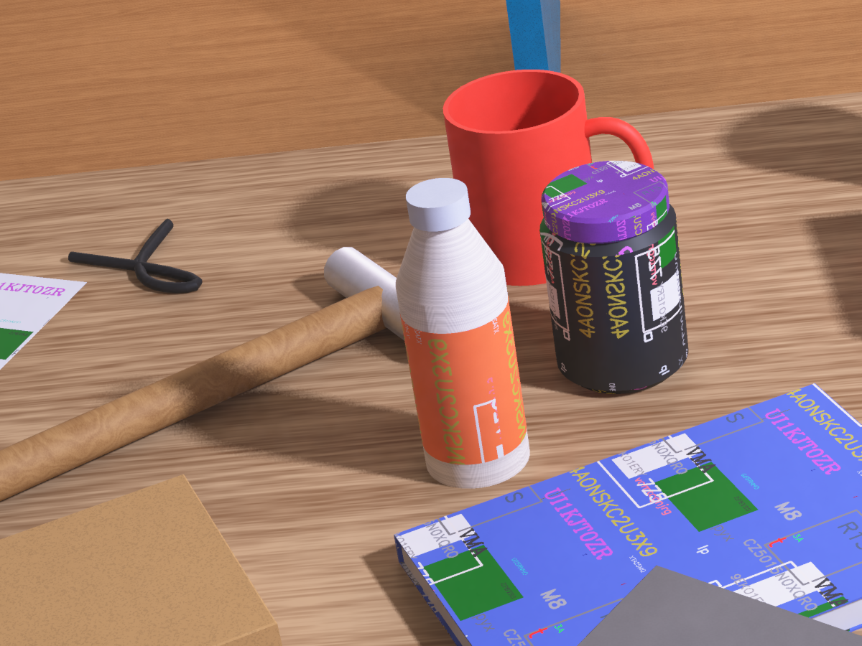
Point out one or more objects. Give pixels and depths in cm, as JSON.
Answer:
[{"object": "mug", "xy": [521, 156], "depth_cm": 125.0}]

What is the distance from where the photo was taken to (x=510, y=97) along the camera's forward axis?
131.8 centimetres

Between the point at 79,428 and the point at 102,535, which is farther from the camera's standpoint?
the point at 79,428

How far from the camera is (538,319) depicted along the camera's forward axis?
1.26 meters

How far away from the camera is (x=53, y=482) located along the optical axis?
3.896 ft

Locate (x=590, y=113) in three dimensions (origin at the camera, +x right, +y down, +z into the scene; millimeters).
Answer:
(216, -283, 2990)

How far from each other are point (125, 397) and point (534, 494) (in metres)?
0.25

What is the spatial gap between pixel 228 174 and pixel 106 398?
10.47 inches

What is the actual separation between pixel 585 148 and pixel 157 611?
1.373 ft

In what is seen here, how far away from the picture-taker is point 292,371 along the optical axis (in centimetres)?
125.0

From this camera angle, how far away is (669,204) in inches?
45.39

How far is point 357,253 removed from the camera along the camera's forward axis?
130.5 cm

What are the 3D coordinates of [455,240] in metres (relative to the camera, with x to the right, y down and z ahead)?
(0.012, -0.040, 1.070)

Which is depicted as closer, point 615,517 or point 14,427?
point 615,517

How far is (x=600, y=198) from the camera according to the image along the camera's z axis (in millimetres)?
1145

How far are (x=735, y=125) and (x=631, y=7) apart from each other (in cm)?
187.4

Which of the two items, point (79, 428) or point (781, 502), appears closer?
point (781, 502)

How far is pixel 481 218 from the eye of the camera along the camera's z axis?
1.28m
